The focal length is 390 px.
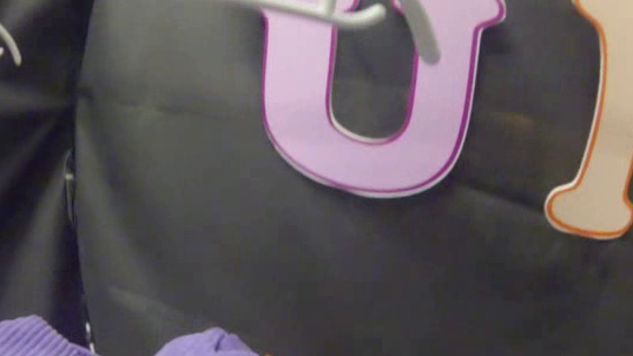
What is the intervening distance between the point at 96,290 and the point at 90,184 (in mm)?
251

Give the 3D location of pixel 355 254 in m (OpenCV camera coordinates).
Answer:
(0.049, 0.102, 0.445)

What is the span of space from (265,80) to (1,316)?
0.643m

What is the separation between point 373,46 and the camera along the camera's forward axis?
41.0 cm

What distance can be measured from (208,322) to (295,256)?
20.8 cm

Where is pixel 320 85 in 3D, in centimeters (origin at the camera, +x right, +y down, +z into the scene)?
(0.7, -12.7, 44.8)

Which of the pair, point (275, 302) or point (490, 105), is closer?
point (490, 105)

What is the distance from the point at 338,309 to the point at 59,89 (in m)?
0.602

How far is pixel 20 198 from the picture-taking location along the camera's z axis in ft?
1.607

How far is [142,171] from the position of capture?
548 mm

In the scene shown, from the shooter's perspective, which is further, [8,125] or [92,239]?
[92,239]

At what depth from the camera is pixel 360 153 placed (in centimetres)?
43.5

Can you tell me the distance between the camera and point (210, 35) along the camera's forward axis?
483 mm

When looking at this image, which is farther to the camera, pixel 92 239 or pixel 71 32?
pixel 92 239

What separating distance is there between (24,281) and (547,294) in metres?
0.810

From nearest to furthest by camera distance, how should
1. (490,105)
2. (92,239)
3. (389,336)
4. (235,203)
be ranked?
1. (490,105)
2. (389,336)
3. (235,203)
4. (92,239)

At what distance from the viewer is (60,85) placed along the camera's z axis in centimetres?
52.3

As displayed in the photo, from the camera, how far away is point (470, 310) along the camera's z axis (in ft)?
1.302

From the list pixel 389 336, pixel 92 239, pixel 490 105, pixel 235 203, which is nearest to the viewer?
pixel 490 105

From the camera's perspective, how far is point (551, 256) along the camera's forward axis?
35.6cm

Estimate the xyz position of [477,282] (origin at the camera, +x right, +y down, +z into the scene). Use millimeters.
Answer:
(191, 129, 392)

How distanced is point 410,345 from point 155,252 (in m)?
0.422

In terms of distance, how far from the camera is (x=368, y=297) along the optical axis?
17.44 inches
